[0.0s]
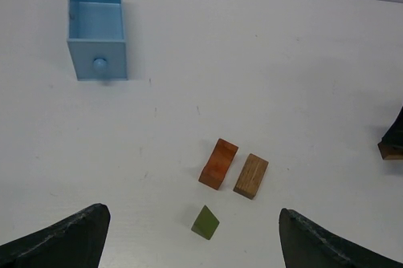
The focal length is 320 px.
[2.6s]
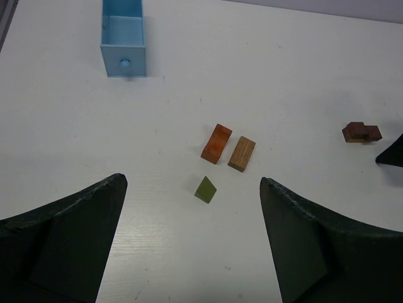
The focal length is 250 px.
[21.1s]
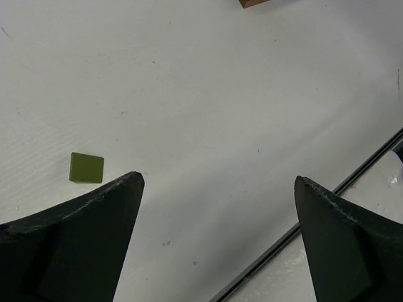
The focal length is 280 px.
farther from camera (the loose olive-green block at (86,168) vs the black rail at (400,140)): the black rail
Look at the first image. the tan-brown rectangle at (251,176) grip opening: 3 centimetres
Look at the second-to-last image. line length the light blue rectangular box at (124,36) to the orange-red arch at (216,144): 30 centimetres
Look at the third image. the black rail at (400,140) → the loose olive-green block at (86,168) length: 47 centimetres
